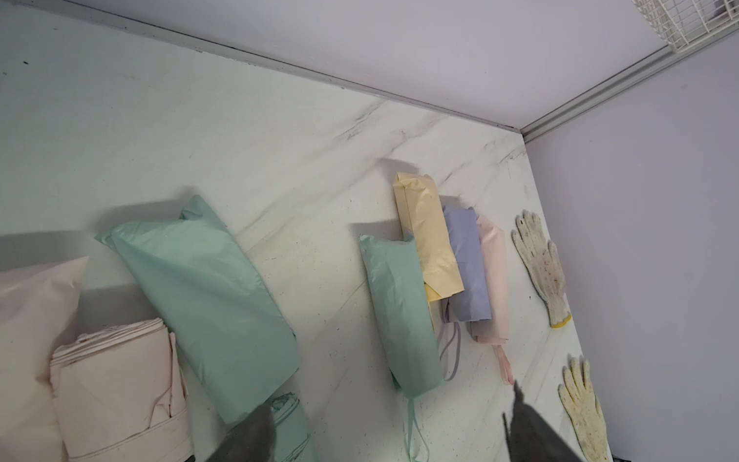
Prompt: How far off is the empty mint sleeve at (x=201, y=304) from whoever took this picture?
[a] 7.6in
[b] 26.4in
[c] 17.4in
[d] 11.5in
Response: [d] 11.5in

Prompt: How far off is the surface at (x=509, y=257) from whoever took this picture?
[a] 23.4in
[b] 33.4in
Response: [a] 23.4in

Prompt: How far off is the surface at (x=220, y=129) from whoever took this picture?
[a] 14.0in
[b] 29.5in
Response: [a] 14.0in

